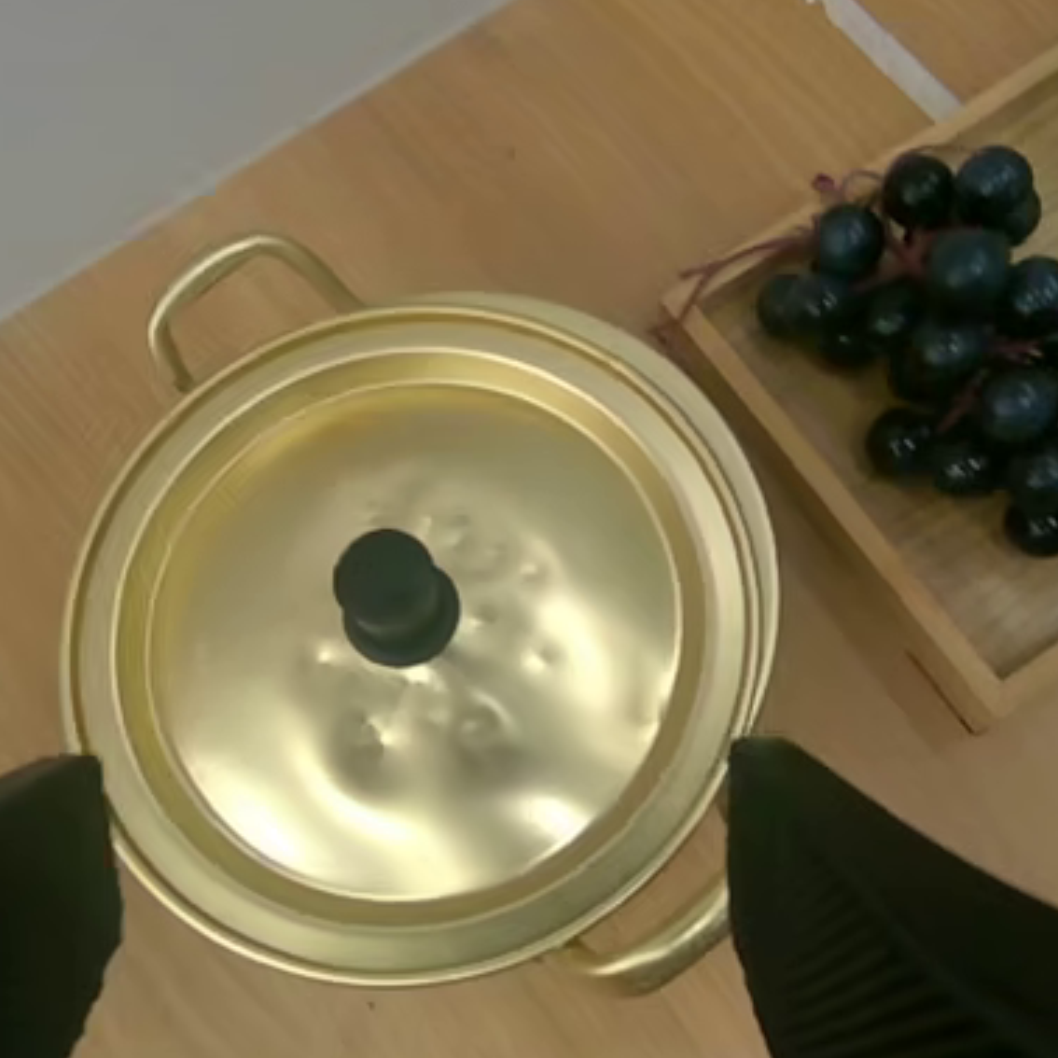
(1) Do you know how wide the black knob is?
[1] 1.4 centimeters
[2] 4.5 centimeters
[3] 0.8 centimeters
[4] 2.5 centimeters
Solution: 4
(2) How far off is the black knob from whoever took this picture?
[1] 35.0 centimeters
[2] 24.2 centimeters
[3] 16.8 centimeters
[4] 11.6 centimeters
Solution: 2
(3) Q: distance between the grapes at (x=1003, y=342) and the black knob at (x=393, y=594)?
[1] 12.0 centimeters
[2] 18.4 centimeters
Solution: 2
